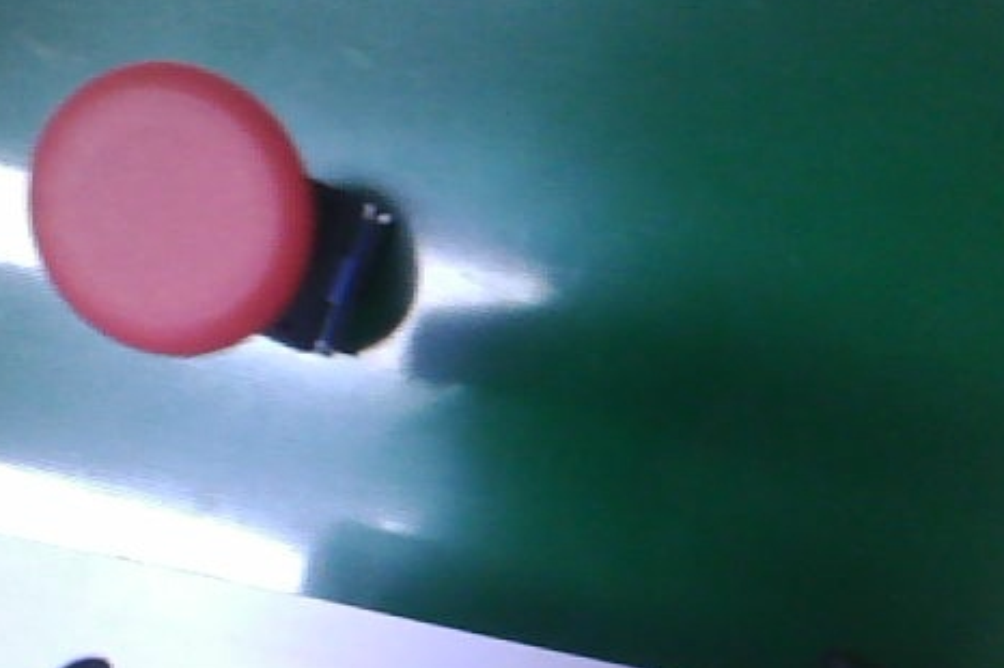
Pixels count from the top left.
Question: What does the red button measure across?
Answer: I'd estimate 3.6 cm.

Question: What's the distance from my viewpoint to the red button?
Answer: Looks like 13.8 cm.

